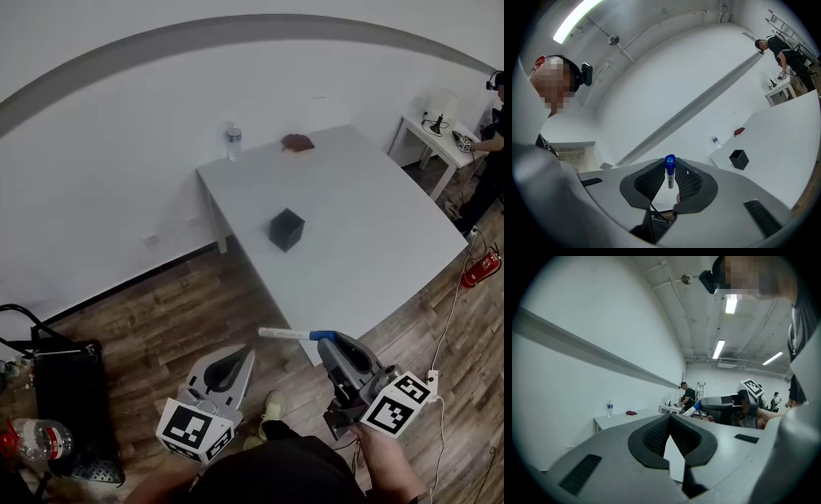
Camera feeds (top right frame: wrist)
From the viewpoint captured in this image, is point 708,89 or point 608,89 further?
point 608,89

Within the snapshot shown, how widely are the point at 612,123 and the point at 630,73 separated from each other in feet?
3.435

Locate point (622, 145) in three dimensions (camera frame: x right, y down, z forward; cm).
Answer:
(-75.7, 38.5, 105.9)

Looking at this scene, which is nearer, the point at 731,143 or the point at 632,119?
the point at 731,143

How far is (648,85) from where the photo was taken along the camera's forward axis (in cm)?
104.5

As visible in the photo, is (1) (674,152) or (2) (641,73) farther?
(2) (641,73)

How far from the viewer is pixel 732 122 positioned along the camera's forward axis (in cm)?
82.3

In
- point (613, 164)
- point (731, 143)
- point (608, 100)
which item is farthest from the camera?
point (608, 100)

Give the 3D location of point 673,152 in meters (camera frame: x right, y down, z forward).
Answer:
(0.075, 0.420, 0.990)

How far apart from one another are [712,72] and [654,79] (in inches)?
33.23

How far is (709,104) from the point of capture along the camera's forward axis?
918mm

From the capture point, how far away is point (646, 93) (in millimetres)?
1034

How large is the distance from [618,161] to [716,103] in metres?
1.841

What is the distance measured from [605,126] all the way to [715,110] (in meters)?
2.007

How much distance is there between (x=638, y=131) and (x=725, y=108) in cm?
127.0

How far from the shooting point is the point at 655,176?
0.270 ft

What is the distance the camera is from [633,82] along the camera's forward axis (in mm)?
1153

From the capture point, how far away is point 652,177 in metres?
0.075

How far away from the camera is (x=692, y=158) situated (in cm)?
91.8

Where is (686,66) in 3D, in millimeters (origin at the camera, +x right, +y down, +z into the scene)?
(264, -820, 911)

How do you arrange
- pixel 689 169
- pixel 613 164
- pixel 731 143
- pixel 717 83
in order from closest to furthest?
pixel 689 169
pixel 731 143
pixel 717 83
pixel 613 164

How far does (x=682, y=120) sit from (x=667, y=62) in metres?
0.990

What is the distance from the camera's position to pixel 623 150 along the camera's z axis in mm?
1045
